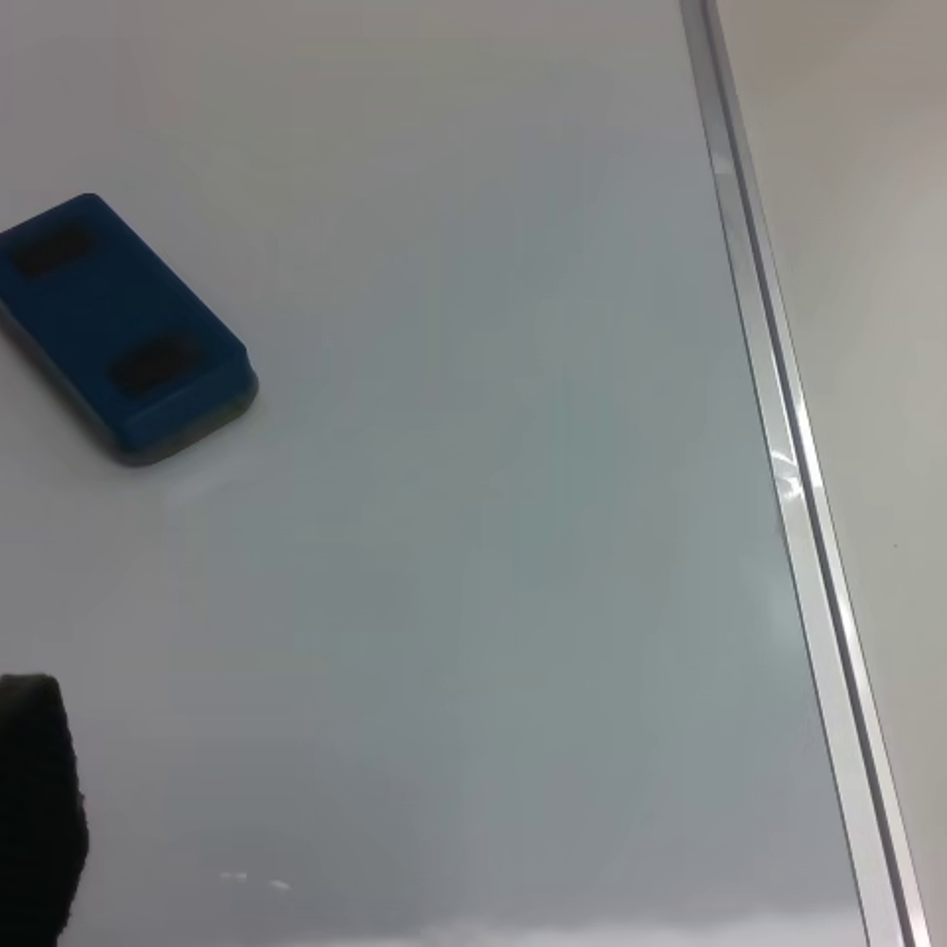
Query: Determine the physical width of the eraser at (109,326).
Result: approximately 57 mm
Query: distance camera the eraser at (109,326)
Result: approximately 426 mm
